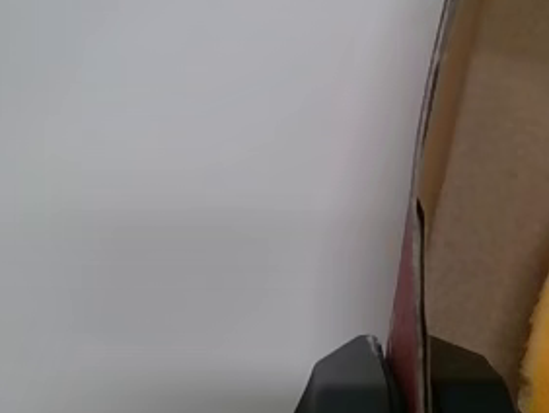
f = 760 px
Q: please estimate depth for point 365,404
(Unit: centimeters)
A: 7.1 cm
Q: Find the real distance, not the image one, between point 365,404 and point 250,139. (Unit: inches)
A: 2.6 in
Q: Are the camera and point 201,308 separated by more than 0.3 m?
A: no
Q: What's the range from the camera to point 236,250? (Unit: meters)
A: 0.121 m
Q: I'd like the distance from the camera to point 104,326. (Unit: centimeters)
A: 11.6 cm
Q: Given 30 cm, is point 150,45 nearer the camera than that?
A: yes
